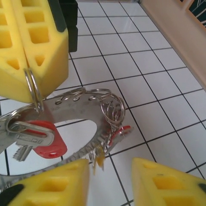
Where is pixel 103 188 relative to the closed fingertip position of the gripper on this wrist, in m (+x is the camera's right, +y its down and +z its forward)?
(-0.004, 0.139, 0.247)

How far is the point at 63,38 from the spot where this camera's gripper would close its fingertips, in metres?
0.075

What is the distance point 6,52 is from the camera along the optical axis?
3.20 inches

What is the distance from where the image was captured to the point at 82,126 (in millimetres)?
401

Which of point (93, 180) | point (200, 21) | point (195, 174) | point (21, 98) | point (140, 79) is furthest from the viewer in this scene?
point (200, 21)

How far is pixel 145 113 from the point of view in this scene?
1.509 feet

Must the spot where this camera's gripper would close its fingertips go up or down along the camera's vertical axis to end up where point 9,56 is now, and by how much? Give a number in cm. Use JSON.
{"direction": "up", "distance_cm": 5.8}

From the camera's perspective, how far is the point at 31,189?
0.202 feet

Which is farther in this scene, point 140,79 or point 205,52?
point 205,52

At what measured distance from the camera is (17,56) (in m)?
0.082

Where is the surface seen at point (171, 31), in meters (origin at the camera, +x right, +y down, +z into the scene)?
(0.284, -0.298, 0.695)

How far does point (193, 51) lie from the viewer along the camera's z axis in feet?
2.039

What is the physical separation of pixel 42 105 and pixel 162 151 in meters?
0.386

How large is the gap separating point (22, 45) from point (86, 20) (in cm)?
60.1

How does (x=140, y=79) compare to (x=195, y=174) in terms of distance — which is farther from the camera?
(x=140, y=79)

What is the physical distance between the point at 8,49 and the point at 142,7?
0.838 metres

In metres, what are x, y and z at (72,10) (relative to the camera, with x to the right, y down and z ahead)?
(-0.026, -0.078, 0.143)

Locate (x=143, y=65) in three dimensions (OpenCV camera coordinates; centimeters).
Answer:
(13.3, -12.3, 55.9)

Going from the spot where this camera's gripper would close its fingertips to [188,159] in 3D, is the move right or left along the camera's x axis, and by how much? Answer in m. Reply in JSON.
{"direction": "right", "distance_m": 0.209}

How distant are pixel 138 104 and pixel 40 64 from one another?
0.406 m

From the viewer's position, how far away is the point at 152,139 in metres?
0.423

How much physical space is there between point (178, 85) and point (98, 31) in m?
0.332

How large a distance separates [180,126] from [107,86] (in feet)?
0.764

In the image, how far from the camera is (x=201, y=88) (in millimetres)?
567

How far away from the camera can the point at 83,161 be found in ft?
0.279

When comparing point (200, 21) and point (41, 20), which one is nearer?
point (41, 20)

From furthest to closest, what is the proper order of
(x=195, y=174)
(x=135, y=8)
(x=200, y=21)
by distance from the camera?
1. (x=135, y=8)
2. (x=200, y=21)
3. (x=195, y=174)
